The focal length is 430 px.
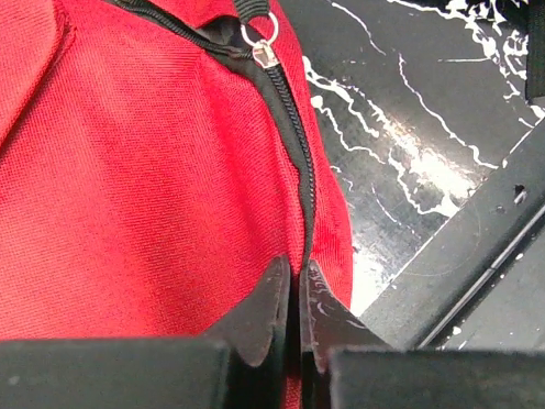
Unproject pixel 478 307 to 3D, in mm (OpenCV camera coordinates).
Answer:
(116, 58, 231)

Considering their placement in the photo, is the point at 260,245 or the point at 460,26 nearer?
the point at 260,245

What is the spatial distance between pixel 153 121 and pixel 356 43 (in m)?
0.133

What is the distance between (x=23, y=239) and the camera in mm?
175

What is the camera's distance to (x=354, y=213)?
0.783 ft

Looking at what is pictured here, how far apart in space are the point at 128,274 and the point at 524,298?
0.210m

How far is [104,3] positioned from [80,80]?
49 mm

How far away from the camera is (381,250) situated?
23.6cm

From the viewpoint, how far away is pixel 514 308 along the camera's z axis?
0.231 metres

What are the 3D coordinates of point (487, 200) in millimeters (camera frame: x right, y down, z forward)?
(132, -2, 255)

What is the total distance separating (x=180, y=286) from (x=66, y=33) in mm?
118

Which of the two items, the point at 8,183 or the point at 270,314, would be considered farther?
the point at 8,183

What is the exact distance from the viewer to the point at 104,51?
19.4cm

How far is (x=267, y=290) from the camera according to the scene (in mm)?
111

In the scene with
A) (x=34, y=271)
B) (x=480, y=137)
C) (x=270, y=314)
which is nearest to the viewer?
(x=270, y=314)

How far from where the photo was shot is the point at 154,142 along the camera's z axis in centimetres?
19.1

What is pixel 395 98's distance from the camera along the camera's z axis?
249 millimetres

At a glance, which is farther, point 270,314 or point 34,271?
point 34,271

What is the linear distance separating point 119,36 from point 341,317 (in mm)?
168

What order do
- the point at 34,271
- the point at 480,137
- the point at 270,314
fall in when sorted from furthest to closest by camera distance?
the point at 480,137, the point at 34,271, the point at 270,314

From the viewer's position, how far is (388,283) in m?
0.233

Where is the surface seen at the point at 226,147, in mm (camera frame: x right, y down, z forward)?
(-20, -25, 192)

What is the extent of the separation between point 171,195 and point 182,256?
1.06 inches
